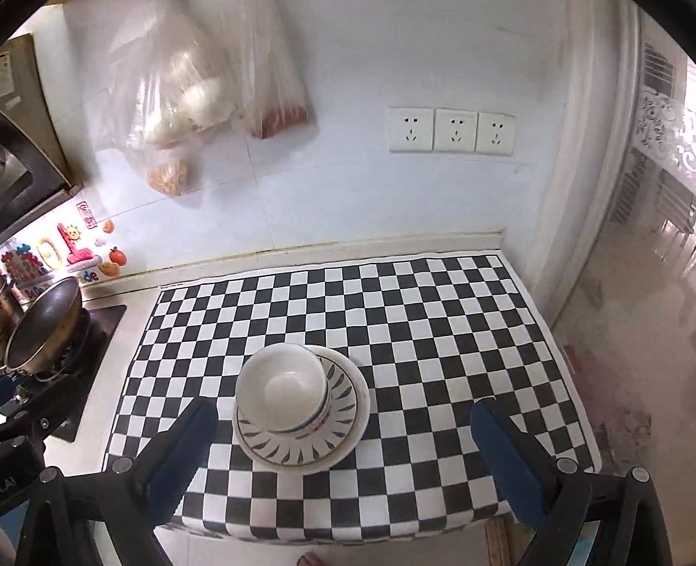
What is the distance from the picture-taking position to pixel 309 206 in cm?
61.7

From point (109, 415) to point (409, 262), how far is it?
0.726m

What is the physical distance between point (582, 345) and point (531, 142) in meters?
0.480

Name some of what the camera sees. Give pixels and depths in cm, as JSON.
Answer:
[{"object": "bowl", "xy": [283, 384], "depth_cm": 35.3}, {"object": "plate", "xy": [345, 421], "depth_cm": 37.5}]

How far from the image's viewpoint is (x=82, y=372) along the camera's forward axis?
501mm

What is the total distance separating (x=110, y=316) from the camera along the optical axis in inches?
25.22

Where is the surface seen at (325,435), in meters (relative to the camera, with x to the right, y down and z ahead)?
(-0.030, 0.199, 0.365)

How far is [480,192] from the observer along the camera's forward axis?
608 mm

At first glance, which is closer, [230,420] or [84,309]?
[230,420]

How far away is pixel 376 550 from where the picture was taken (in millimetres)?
766

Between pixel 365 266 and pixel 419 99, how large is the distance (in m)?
0.372

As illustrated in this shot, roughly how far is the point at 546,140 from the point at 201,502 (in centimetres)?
91.4

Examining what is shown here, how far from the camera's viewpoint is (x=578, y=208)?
476 mm

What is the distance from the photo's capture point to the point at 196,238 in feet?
2.116

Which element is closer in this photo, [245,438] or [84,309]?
[245,438]

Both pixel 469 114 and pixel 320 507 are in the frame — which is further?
pixel 469 114

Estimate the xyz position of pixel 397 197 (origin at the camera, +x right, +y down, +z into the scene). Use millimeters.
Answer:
(101, -177, 614)

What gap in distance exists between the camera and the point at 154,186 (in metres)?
0.510
